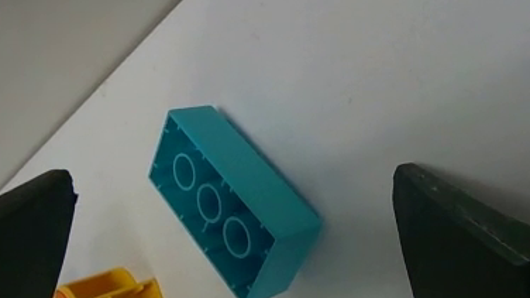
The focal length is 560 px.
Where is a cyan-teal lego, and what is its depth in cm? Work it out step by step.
Pixel: (254, 228)
Endpoints: (169, 112), (293, 277)
Span in the image = √((293 − 169)² + (277 − 112)²) = 206 px
Real span ≈ 6.9 cm
Distance = focal length × real span ÷ span in the image = 560 × 6.9 ÷ 206 = 18.8 cm
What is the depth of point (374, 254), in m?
0.164
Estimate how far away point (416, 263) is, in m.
0.130
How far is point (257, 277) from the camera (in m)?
0.170
